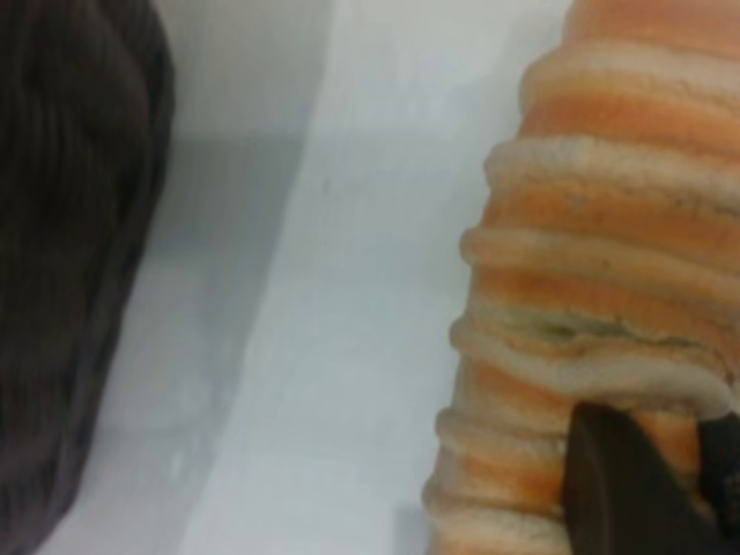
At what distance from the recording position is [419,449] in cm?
16.5

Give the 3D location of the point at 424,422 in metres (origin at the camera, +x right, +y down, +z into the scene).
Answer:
(0.014, 0.033, 0.165)

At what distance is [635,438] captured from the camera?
10.6 centimetres

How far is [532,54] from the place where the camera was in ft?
0.532

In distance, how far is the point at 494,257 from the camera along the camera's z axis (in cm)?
12.2

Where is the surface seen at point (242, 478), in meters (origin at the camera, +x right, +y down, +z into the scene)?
(-0.030, 0.048, 0.174)

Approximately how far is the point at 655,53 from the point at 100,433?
153 mm

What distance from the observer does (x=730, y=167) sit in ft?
0.369

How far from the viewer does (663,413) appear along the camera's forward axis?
0.112 metres

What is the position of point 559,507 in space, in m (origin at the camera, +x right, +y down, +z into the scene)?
(0.031, 0.036, 0.113)

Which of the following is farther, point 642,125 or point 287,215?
point 287,215

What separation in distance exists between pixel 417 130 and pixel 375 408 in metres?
0.067

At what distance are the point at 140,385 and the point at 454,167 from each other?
0.096 meters

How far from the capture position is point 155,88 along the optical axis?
0.171 meters

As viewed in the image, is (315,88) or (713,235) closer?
(713,235)

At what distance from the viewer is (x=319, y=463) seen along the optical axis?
17.0 cm

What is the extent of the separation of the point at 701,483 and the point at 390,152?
3.77 inches

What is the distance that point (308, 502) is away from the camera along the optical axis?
170mm

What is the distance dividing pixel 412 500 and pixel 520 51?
107 millimetres

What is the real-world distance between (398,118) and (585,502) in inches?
3.89

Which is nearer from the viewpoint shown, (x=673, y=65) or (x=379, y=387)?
(x=673, y=65)
